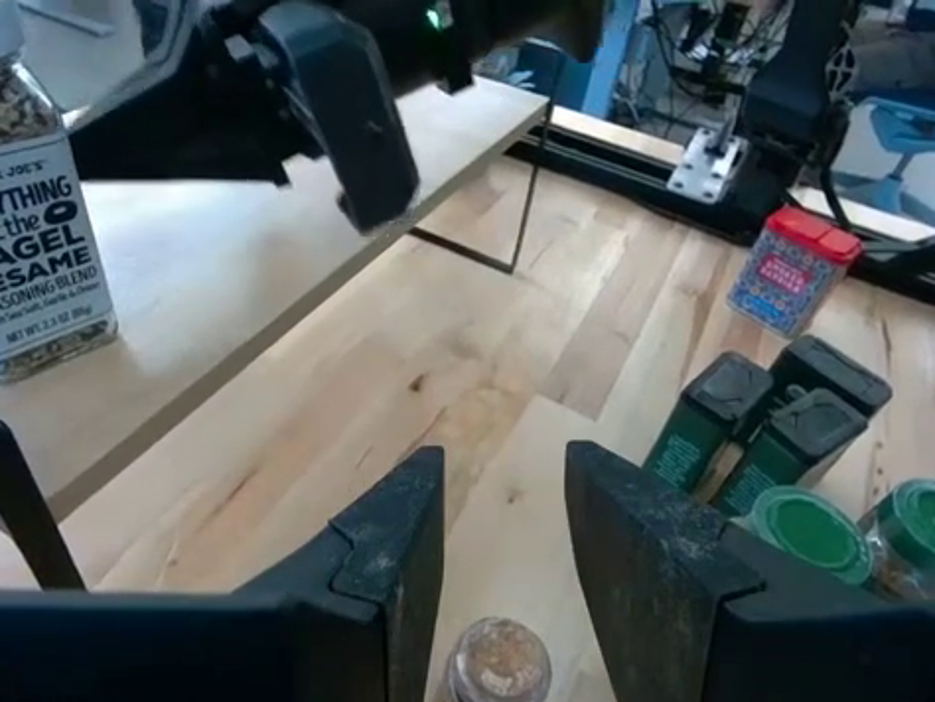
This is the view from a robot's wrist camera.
1. What's the fingertip-to-target distance if the target is the small brown-topped jar @ (x=494, y=661)? Answer in inches. Tell me briefly.
The small brown-topped jar @ (x=494, y=661) lies roughly 6.6 in from the fingertips.
